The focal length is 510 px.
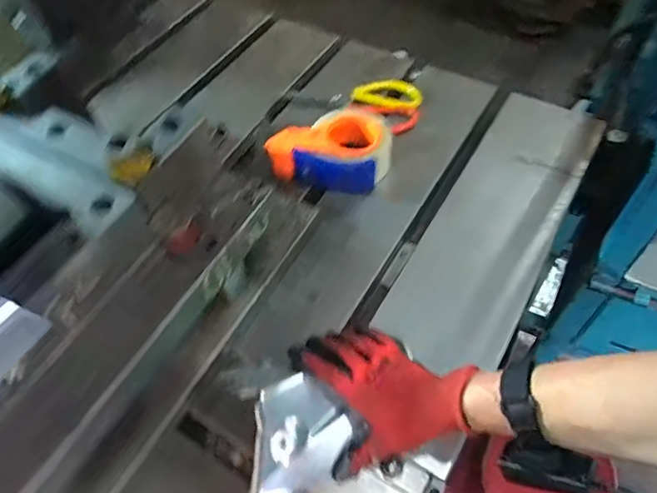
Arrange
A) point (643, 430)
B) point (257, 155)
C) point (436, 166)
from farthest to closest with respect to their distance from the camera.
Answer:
point (436, 166), point (257, 155), point (643, 430)

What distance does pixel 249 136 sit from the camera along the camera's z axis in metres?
0.74

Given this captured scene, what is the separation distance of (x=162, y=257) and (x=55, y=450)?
19.7 cm

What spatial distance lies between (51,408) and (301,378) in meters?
0.23

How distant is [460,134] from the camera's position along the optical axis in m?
0.96

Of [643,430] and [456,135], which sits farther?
[456,135]

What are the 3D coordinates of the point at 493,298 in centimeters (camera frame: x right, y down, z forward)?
(21.6, 6.8, 66.5)

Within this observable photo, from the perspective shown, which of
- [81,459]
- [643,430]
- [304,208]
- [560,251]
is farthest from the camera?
[560,251]

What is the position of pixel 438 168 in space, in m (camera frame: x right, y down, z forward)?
(0.178, -0.127, 0.823)

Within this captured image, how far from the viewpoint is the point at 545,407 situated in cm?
39.4

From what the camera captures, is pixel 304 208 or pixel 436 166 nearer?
pixel 304 208

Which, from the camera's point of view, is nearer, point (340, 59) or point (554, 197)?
point (554, 197)

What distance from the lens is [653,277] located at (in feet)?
3.08

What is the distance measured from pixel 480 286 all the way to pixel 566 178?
198 millimetres

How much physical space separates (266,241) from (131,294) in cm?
17.9

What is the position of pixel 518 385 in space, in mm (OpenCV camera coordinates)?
(153, 113, 409)

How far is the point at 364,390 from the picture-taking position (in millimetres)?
495

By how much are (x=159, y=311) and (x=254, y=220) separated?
13.9cm

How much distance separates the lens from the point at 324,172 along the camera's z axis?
68.9 centimetres

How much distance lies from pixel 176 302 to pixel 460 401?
0.943 ft

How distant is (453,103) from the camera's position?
0.90 m

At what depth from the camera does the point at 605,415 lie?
362mm

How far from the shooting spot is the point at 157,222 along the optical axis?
50.2cm
